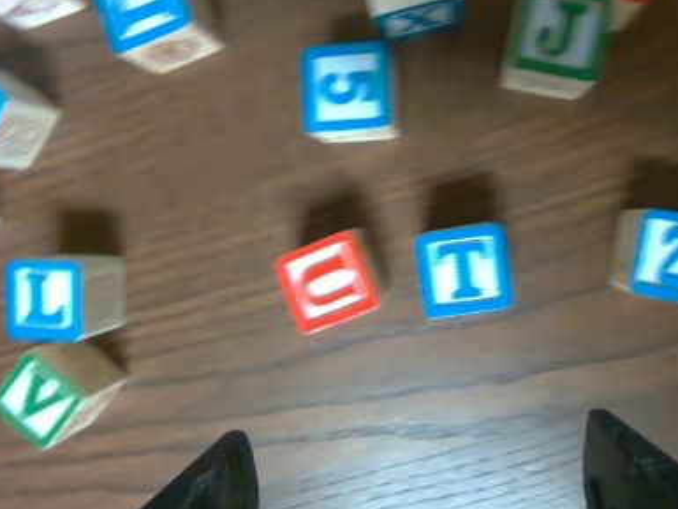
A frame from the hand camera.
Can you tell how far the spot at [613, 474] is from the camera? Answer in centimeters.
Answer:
7.7
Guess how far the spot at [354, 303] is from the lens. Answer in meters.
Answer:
0.206
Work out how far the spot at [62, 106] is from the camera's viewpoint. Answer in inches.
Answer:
10.1
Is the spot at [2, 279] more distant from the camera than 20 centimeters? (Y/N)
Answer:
Y
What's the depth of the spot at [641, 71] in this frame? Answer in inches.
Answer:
8.3
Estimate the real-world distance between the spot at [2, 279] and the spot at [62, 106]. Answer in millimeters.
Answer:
81
